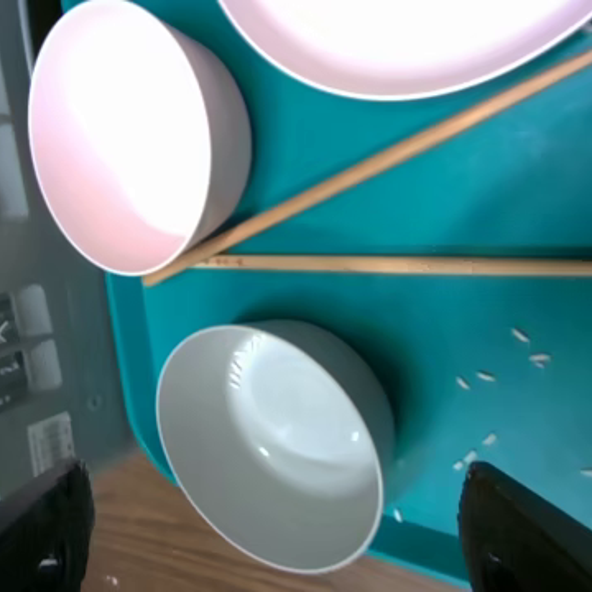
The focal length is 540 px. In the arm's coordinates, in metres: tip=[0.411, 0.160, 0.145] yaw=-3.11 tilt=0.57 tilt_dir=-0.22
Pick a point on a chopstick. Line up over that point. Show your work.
Chopstick: at (477, 114)
Spot straight below the gripper: (467, 290)
Gap right in the picture ~ -0.003 m
Gap up in the picture ~ 0.068 m
Picture right, in the arm's axes = (cos(yaw), sin(yaw)) = (cos(-3.11), sin(-3.11)) = (-1.000, -0.032)
Picture up, in the arm's axes = (-sin(yaw), cos(yaw)) = (0.032, -1.000)
Move = gap right * picture right + gap up * picture up = -0.003 * (-1.000, -0.032) + 0.068 * (0.032, -1.000) = (0.005, -0.068) m
New position = tip + move = (0.411, 0.160) + (0.005, -0.068) = (0.416, 0.092) m
Distance to move = sqrt(0.005**2 + (-0.068)**2) = 0.068 m
Lined up before moving (within 0.02 m)? 0.068 >= 0.02, so no
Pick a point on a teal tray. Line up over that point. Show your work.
Teal tray: at (531, 188)
Spot straight below the gripper: (467, 290)
Gap right in the picture ~ 0.018 m
Gap up in the picture ~ 0.042 m
Picture right, in the arm's axes = (cos(yaw), sin(yaw)) = (cos(-3.11), sin(-3.11)) = (-1.000, -0.032)
Picture up, in the arm's axes = (-sin(yaw), cos(yaw)) = (0.032, -1.000)
Move = gap right * picture right + gap up * picture up = 0.018 * (-1.000, -0.032) + 0.042 * (0.032, -1.000) = (-0.017, -0.043) m
New position = tip + move = (0.411, 0.160) + (-0.017, -0.043) = (0.394, 0.117) m
Distance to move = sqrt((-0.017)**2 + (-0.043)**2) = 0.046 m
Lined up before moving (within 0.02 m)? 0.046 >= 0.02, so no
